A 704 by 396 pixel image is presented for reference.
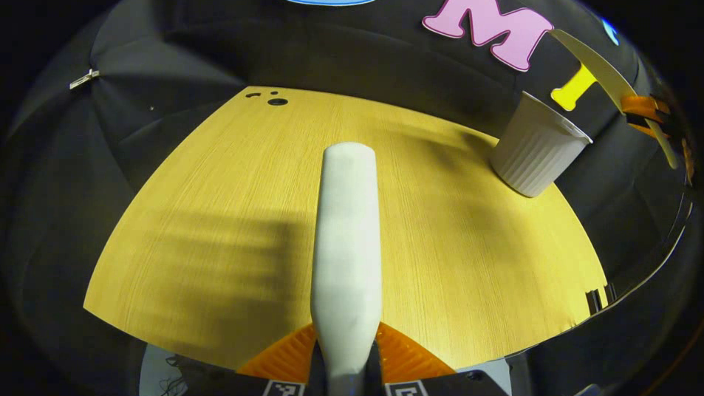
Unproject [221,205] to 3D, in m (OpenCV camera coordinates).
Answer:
(-0.189, 0.010, 0.307)

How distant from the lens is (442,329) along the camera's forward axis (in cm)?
23.9

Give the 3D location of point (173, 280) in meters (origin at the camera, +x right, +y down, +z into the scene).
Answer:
(-0.214, 0.107, 0.206)

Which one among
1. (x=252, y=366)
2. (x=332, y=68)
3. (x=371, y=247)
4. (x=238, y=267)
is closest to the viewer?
(x=252, y=366)

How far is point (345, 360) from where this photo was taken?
0.09 m

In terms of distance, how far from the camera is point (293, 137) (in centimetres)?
47.5

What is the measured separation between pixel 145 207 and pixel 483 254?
559mm

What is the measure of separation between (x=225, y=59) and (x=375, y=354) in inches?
34.63

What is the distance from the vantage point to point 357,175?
0.14 metres

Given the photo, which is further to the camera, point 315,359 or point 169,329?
point 169,329

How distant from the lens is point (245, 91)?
0.66 m

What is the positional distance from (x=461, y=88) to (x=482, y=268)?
1.954ft

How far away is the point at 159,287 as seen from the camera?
192 millimetres

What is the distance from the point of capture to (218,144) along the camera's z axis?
415mm

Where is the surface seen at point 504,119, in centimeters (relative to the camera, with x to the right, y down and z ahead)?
(53.4, -32.5, 66.5)

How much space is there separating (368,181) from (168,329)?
0.27m

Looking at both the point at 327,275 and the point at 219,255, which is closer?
the point at 327,275

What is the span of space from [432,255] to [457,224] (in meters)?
0.10

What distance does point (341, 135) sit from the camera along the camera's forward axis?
52.1 centimetres

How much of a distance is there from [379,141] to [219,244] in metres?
0.42

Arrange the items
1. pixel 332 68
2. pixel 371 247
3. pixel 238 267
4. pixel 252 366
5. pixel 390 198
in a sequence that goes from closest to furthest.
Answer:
pixel 252 366 < pixel 371 247 < pixel 238 267 < pixel 390 198 < pixel 332 68

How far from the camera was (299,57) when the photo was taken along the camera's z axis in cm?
59.2

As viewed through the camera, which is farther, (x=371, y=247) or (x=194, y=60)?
(x=194, y=60)
